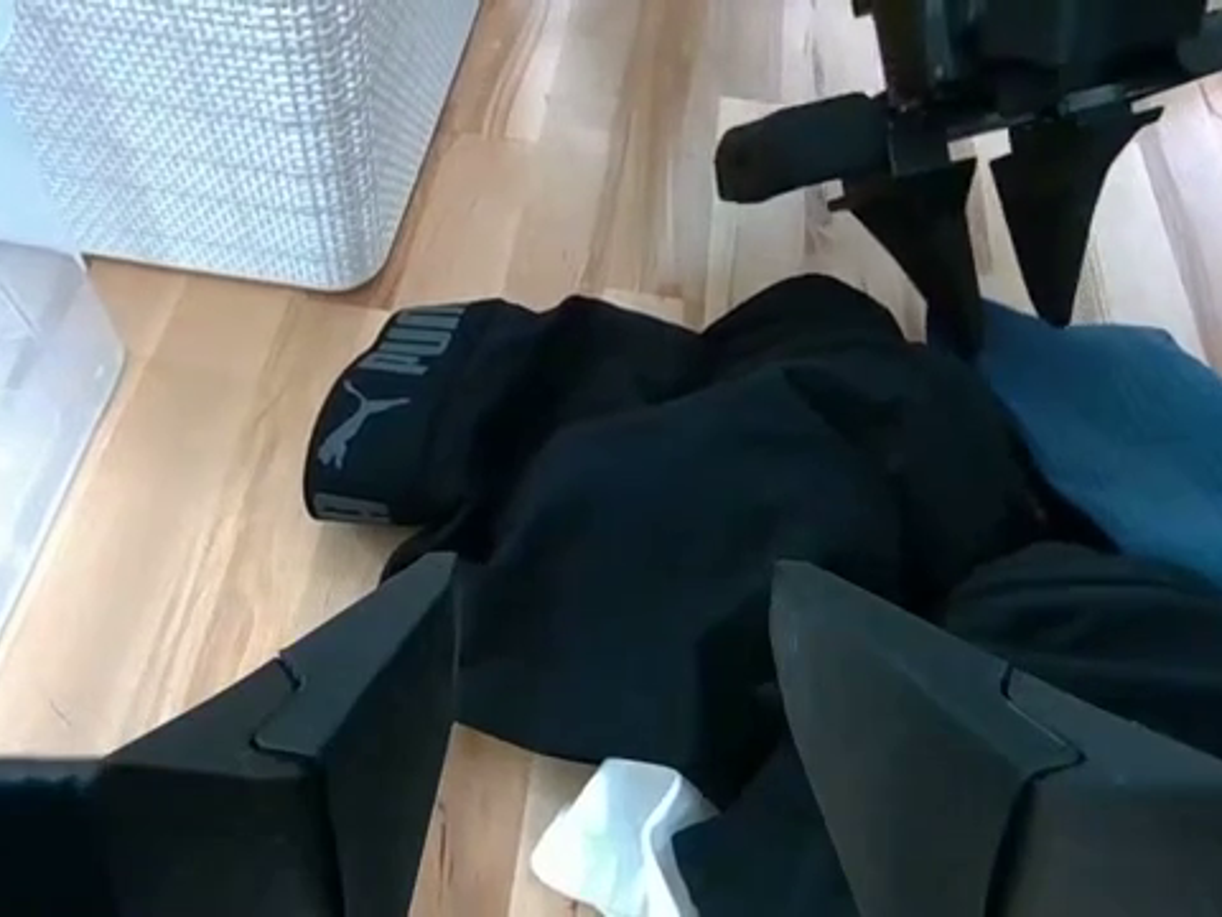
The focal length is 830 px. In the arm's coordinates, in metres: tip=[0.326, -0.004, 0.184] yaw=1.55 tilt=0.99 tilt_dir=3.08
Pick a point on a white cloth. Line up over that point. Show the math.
White cloth: pixel (604, 854)
Spot straight below the gripper: (549, 868)
Offset right in the picture: about 0.015 m
Offset up in the picture: about 0.001 m
Picture right, in the arm's axes = (cos(yaw), sin(yaw)) = (cos(1.55), sin(1.55)) = (0.021, 1.000)
Picture up, in the arm's axes = (-sin(yaw), cos(yaw)) = (-1.000, 0.021)
Move = offset right * picture right + offset up * picture up = 0.015 * (0.021, 1.000) + 0.001 * (-1.000, 0.021) = (-0.001, 0.015) m
Target = tip + move = (0.326, -0.004) + (-0.001, 0.015) = (0.325, 0.011) m
Distance to move = sqrt((-0.001)^2 + 0.015^2) = 0.015 m
Lined up before moving (within 0.02 m)? 0.015 < 0.02, so yes
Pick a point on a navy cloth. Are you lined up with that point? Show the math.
Navy cloth: pixel (1210, 480)
Spot straight below the gripper: (549, 868)
Offset right in the picture: about 0.218 m
Offset up in the picture: about 0.108 m
Picture right, in the arm's axes = (cos(yaw), sin(yaw)) = (cos(1.55), sin(1.55)) = (0.021, 1.000)
Picture up, in the arm's axes = (-sin(yaw), cos(yaw)) = (-1.000, 0.021)
Move = offset right * picture right + offset up * picture up = 0.218 * (0.021, 1.000) + 0.108 * (-1.000, 0.021) = (-0.103, 0.220) m
Target = tip + move = (0.326, -0.004) + (-0.103, 0.220) = (0.223, 0.216) m
Distance to move = sqrt((-0.103)^2 + 0.220^2) = 0.243 m
Lined up (within 0.02 m)? 0.243 >= 0.02, so no
